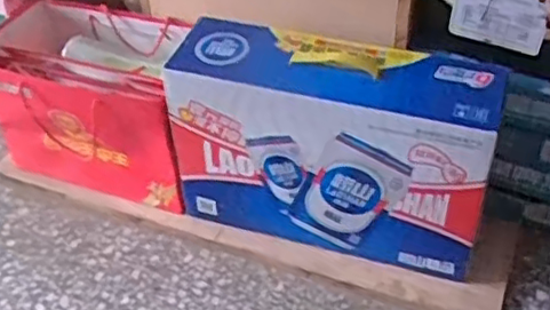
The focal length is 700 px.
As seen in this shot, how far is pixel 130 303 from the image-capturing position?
0.98 meters

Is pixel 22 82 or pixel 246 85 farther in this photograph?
pixel 22 82

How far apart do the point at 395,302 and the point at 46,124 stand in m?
0.57

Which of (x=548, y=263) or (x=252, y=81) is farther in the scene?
(x=548, y=263)

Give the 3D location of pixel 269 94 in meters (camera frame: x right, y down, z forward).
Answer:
(-0.007, -0.073, 0.850)

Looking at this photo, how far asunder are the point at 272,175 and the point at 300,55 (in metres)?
0.16

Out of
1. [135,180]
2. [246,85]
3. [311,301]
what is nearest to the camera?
[246,85]

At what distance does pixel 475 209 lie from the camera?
0.85m

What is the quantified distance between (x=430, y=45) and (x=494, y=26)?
0.290 ft

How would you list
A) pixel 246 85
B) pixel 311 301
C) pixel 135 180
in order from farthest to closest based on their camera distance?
pixel 135 180 → pixel 311 301 → pixel 246 85

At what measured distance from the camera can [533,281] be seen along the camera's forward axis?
95.2cm

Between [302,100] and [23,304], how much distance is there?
495mm

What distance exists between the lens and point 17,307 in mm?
990

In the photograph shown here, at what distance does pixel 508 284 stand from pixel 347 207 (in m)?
0.25

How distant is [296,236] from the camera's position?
100.7 centimetres

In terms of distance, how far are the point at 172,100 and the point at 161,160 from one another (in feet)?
0.49

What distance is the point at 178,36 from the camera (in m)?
1.09

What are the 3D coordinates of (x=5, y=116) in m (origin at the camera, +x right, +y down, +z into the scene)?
(-0.414, -0.060, 1.093)

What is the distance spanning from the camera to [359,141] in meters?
0.84

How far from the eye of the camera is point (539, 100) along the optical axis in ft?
2.84

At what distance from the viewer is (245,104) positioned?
875 millimetres

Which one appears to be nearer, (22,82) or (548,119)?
(548,119)

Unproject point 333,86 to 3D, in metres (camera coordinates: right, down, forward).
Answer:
(0.071, -0.083, 0.847)
